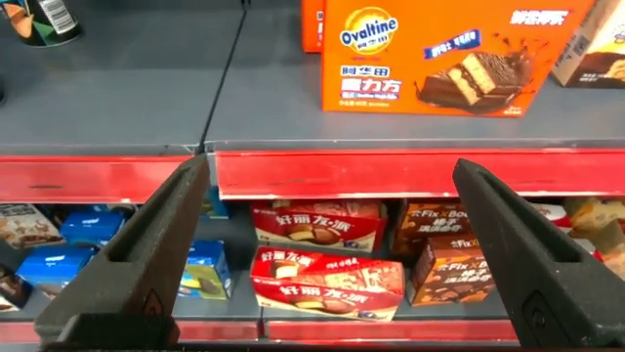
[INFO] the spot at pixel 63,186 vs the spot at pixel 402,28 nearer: The spot at pixel 402,28
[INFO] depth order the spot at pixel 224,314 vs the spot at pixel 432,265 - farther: The spot at pixel 224,314
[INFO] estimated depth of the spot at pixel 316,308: 20.9 in
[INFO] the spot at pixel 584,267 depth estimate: 2.9 in
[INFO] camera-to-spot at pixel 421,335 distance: 21.5 in
